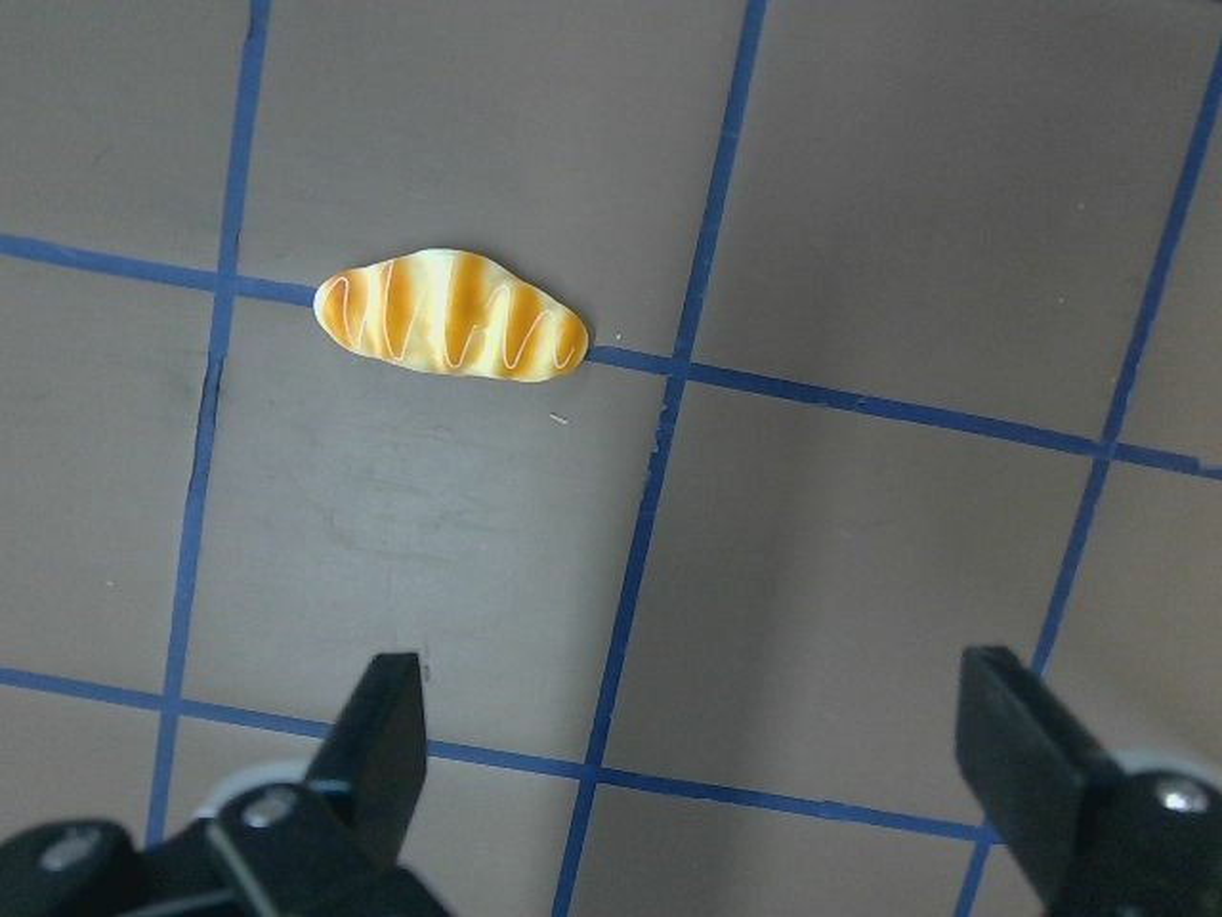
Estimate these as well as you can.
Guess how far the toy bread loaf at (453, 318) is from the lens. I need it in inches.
16.9 inches

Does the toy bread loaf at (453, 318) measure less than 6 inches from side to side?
yes

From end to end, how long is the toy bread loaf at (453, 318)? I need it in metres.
0.132 metres

